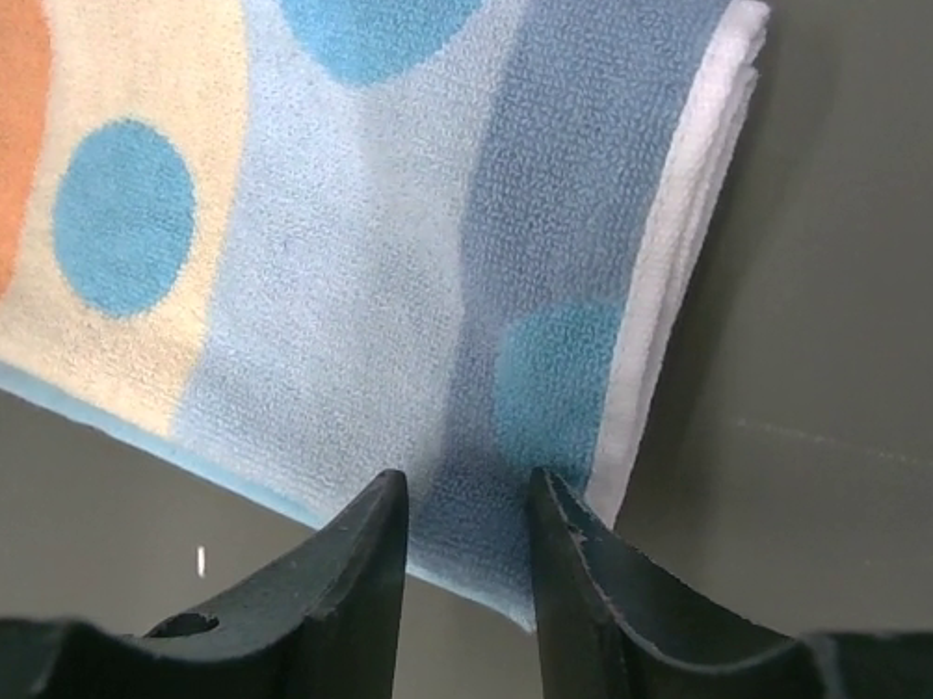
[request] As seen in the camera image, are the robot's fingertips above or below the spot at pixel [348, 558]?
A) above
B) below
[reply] A
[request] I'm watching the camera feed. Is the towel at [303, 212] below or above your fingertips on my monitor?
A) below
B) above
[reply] B
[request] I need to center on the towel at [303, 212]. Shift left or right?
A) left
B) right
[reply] A
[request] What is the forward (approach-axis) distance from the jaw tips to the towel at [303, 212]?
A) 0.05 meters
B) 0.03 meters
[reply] A
